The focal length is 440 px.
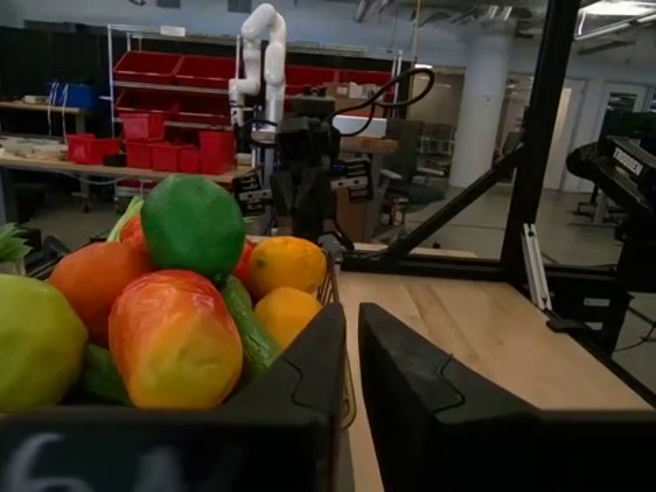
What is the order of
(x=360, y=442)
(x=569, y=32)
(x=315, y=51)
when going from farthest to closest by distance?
(x=315, y=51) > (x=569, y=32) > (x=360, y=442)

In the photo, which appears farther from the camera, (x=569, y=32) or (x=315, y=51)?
(x=315, y=51)

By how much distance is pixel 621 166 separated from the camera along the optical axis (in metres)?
0.830

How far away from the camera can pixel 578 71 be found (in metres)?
4.984

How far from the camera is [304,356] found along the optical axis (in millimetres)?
75

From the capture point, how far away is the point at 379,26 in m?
5.010

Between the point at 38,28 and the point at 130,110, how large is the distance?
1386mm

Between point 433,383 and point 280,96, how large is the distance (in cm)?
256.7

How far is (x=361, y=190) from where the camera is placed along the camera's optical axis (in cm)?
58.8

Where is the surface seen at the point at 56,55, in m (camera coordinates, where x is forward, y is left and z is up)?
(4.598, 2.878, 2.021)

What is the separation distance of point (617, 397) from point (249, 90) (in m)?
2.374

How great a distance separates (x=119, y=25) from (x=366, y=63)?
2684mm

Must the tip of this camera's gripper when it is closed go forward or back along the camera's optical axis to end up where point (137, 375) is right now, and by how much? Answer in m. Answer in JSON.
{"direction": "forward", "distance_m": 0.063}

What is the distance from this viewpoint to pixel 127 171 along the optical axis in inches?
89.74

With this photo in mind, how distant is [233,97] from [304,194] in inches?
84.67

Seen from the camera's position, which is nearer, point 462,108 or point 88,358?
point 88,358

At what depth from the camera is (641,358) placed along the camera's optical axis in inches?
96.05

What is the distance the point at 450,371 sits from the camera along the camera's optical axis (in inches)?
2.79

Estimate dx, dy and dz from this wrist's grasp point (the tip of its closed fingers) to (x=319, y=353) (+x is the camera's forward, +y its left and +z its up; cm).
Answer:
(-3.3, 0.9, 0.2)

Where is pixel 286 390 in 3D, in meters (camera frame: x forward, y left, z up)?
(0.064, 0.006, -0.021)

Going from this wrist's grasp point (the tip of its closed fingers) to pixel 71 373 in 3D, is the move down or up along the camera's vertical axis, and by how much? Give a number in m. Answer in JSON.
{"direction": "down", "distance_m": 0.044}

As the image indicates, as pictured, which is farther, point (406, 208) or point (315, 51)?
point (315, 51)

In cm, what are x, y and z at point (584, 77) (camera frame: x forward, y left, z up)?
(499.0, -286.1, 188.6)

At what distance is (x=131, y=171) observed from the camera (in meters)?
2.272

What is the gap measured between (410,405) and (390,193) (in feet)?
11.617

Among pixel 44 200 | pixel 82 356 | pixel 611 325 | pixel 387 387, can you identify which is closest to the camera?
pixel 387 387

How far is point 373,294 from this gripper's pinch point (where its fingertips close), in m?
0.580
